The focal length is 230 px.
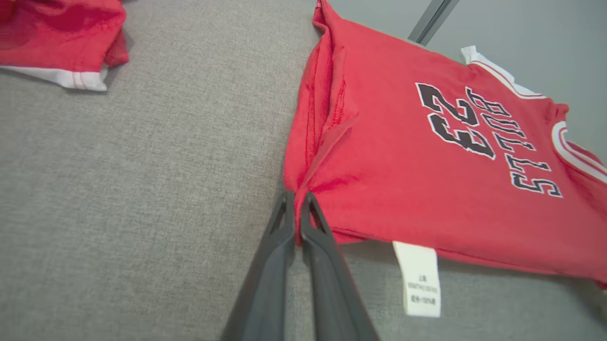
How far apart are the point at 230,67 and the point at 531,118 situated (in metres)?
0.39

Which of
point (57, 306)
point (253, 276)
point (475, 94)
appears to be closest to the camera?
point (253, 276)

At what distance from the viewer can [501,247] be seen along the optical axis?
16.2cm

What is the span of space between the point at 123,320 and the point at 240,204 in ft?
0.27

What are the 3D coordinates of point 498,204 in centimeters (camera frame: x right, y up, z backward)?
(16.7, -2.0, -19.6)

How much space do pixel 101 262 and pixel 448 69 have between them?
1.320 feet

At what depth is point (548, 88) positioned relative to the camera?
0.72 meters

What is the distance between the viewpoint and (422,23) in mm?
616

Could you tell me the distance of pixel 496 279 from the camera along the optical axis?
7.03 inches

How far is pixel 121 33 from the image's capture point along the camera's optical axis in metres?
0.17

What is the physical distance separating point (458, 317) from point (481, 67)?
13.66 inches

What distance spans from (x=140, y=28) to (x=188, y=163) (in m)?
0.15

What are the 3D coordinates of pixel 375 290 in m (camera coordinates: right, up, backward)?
(0.046, -0.070, -0.149)

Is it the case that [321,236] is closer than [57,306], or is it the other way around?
[321,236]

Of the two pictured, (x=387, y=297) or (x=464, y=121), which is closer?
(x=387, y=297)

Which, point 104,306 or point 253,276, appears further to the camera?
point 104,306

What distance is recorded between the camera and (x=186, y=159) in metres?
0.15

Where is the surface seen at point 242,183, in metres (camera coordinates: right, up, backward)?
(-0.041, -0.001, -0.153)

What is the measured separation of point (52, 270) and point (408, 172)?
0.23 meters

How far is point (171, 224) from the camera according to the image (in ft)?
0.44

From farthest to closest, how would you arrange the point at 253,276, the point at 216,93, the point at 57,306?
the point at 216,93 → the point at 57,306 → the point at 253,276

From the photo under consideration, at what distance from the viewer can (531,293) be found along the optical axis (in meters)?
0.18

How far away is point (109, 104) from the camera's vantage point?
6.08 inches
